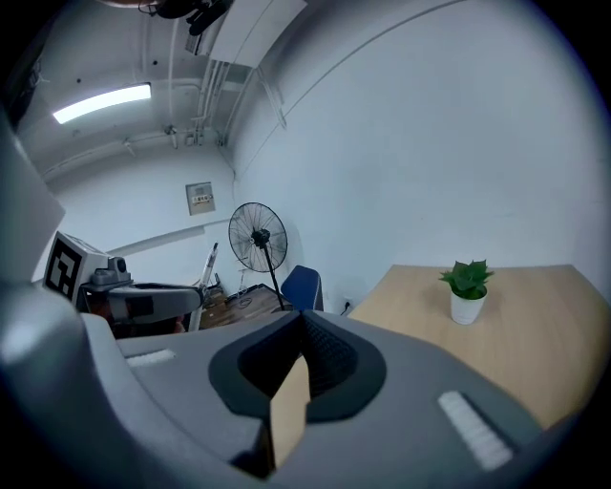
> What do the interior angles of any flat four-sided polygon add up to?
They add up to 360 degrees.
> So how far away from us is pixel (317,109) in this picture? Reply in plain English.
Seen from the camera, pixel (317,109) lies at a depth of 34.7 in.
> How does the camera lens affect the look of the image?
The wide, fisheye-like lens bends straight lines and leaves the corners dark.
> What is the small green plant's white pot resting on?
A light wooden table
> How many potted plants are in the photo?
One
